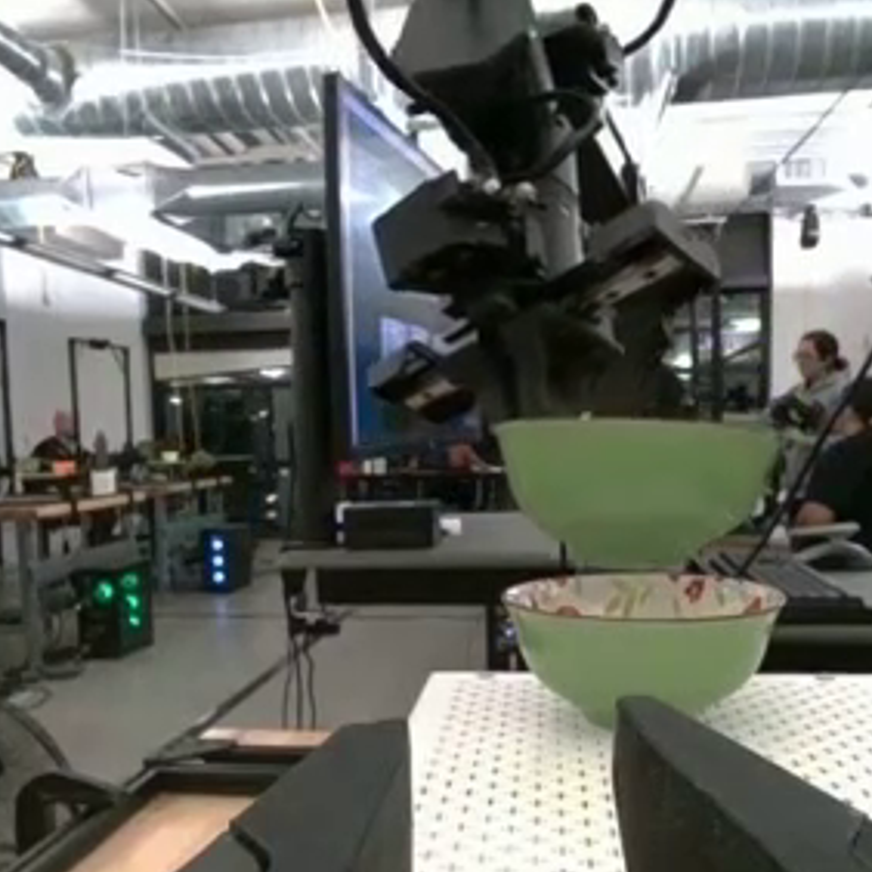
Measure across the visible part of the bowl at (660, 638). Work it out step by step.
Actual span ~ 10.3 cm
Edges: (524, 650), (765, 650)
Apparent span = 765 - 524 = 241 px
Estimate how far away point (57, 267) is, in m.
5.948
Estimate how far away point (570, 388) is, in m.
0.469
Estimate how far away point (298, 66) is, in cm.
432.3
